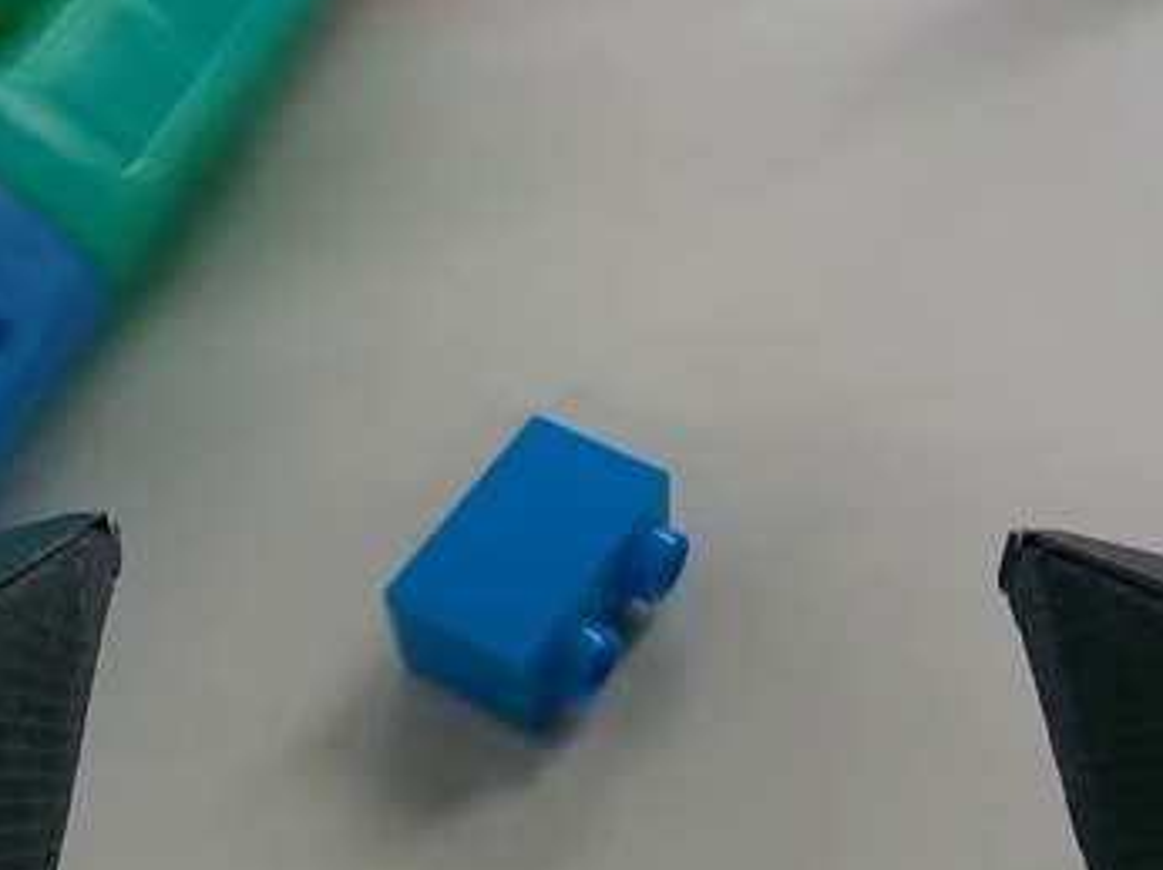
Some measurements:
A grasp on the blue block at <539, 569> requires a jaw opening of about 2.6 centimeters.
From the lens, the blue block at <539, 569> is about 14.8 centimeters away.
